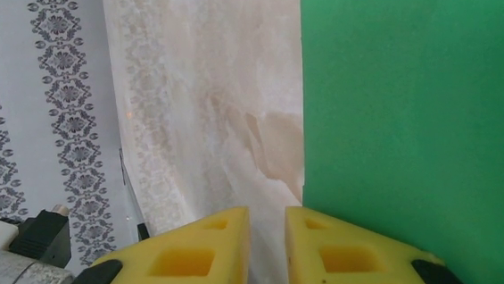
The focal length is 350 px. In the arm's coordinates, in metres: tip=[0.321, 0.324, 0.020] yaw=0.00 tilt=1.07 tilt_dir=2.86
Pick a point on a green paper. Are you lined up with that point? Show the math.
Green paper: pixel (428, 42)
Going straight down, the gripper lands at: (308, 210)
Error right in the picture ≈ 0.035 m
Error up in the picture ≈ 0.049 m
Picture right, in the arm's axes = (cos(yaw), sin(yaw)) = (cos(0.00), sin(0.00)) = (1.000, 0.000)
Picture up, in the arm's axes = (-sin(yaw), cos(yaw)) = (0.000, 1.000)
Move = error right × picture right + error up × picture up = 0.035 × (1.000, 0.000) + 0.049 × (0.000, 1.000) = (0.035, 0.049) m
Target = tip + move = (0.321, 0.324) + (0.035, 0.049) = (0.356, 0.373) m
Distance to move = √(0.035² + 0.049²) = 0.060 m
Lined up (within 0.02 m)? 0.060 ≥ 0.02, so no
